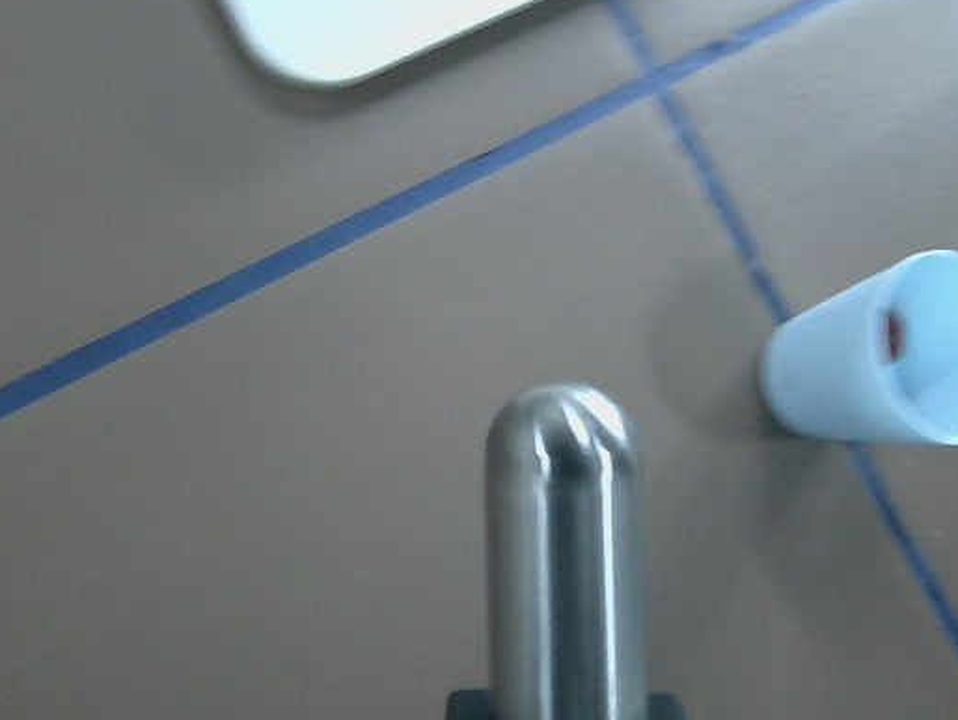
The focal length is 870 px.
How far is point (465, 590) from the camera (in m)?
0.334
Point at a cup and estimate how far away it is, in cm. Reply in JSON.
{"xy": [916, 355], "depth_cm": 39.4}
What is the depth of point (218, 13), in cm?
35.4
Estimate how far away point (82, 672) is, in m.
0.282
